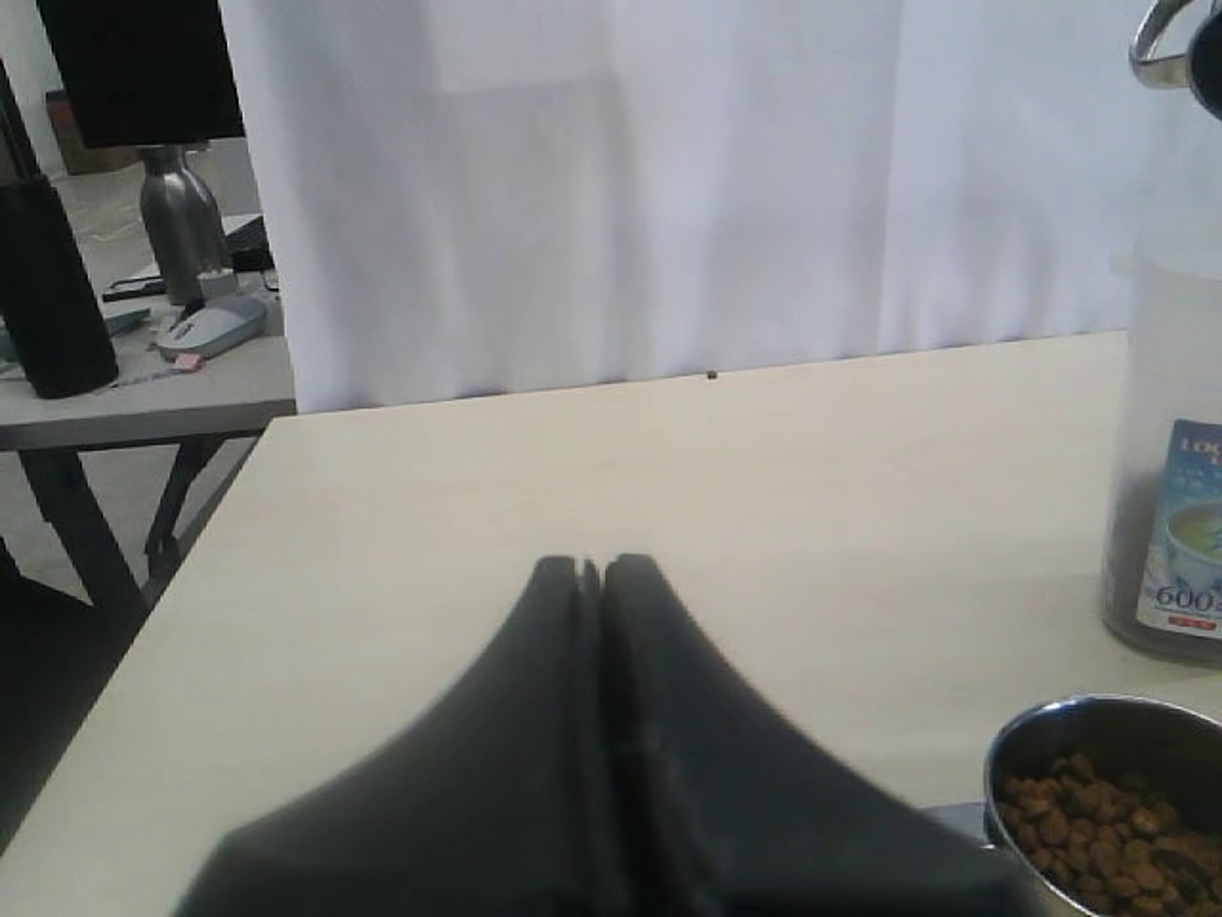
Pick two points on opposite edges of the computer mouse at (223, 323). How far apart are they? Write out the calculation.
Actual size ≈ 11.4 cm
Edge pixels: (163, 353), (262, 304)
Size in the image = √((262 − 163)² + (353 − 304)²) = 110 px
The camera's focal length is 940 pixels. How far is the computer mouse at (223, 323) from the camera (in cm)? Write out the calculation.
Depth = focal length × actual size ÷ size in the image = 940 × 11.4 ÷ 110 = 97.4 cm
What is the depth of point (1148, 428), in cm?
36.0
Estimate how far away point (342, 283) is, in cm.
64.8
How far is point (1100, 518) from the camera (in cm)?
48.9
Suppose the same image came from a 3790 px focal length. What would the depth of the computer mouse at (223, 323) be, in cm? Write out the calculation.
Depth = focal length × actual size ÷ size in the image = 3790 × 11.4 ÷ 110 = 392.8 cm
